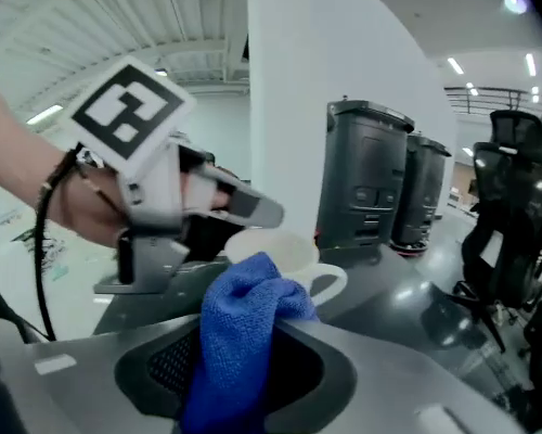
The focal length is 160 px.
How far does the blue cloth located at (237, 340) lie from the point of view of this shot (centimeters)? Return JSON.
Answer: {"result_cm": 6.7}
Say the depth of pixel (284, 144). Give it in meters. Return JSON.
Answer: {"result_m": 0.555}
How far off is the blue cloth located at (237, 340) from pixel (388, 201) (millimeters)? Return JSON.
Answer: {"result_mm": 1155}
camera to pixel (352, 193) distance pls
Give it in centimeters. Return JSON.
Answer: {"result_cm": 87.7}
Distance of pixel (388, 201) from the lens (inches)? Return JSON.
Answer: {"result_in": 36.9}
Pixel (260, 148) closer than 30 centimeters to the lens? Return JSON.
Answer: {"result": false}
